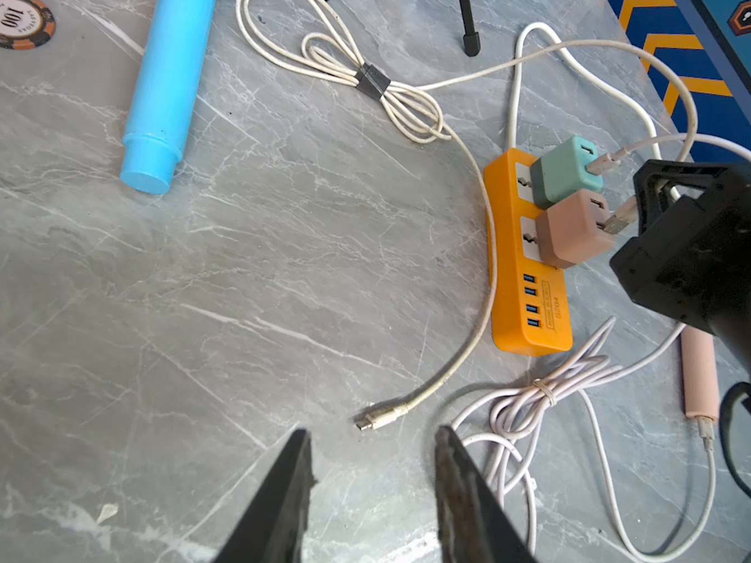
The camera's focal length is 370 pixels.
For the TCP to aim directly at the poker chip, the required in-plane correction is 220 mm left and 97 mm up.
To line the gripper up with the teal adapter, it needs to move 145 mm right.
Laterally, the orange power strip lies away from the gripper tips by 114 mm right.
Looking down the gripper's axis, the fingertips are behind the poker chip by 192 mm.
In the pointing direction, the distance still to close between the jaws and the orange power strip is 153 mm.
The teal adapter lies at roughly 290 mm from the camera.
